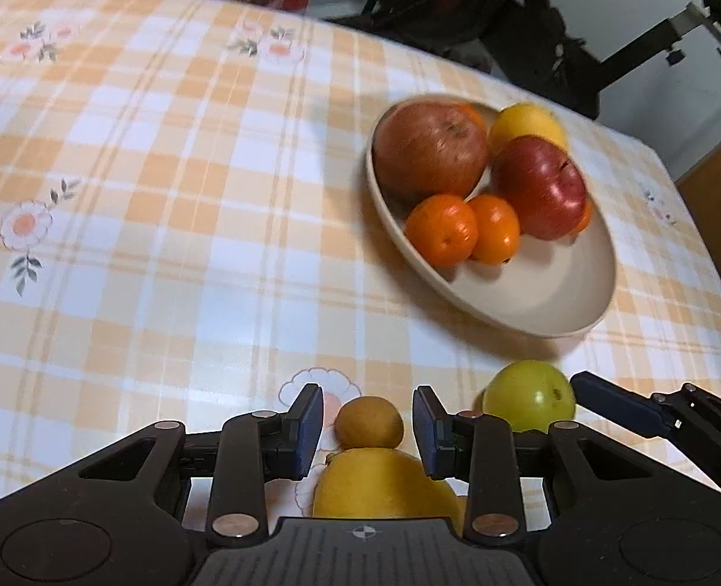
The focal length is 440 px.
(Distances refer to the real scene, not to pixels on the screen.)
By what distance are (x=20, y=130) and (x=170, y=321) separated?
0.165 m

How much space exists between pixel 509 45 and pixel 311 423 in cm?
127.1

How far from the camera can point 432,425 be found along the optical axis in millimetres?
114

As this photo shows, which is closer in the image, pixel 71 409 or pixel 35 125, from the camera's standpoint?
pixel 71 409

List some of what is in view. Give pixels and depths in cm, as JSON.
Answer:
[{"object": "beige plate", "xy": [552, 316], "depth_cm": 26.0}, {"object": "big yellow citrus", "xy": [387, 488], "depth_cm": 13.7}, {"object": "small brownish-yellow fruit", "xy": [369, 421], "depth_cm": 17.3}, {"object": "green apple", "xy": [531, 396], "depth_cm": 18.8}]

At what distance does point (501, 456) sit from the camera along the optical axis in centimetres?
8.3

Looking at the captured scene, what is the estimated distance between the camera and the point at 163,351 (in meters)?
0.179

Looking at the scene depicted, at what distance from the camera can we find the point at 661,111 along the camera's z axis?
1.049m

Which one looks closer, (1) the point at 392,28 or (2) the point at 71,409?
(2) the point at 71,409

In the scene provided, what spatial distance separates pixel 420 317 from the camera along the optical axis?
23.5 cm

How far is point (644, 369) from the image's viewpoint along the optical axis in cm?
28.3

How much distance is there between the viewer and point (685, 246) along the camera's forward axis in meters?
0.406

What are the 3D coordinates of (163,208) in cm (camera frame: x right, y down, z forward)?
(-10.2, -4.4, 21.0)

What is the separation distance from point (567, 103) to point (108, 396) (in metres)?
1.230

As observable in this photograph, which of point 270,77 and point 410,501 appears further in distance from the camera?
point 270,77

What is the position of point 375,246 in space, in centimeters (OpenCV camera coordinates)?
(0.9, -2.6, 24.7)

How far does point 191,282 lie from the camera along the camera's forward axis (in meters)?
0.198

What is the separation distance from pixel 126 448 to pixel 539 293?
0.836ft
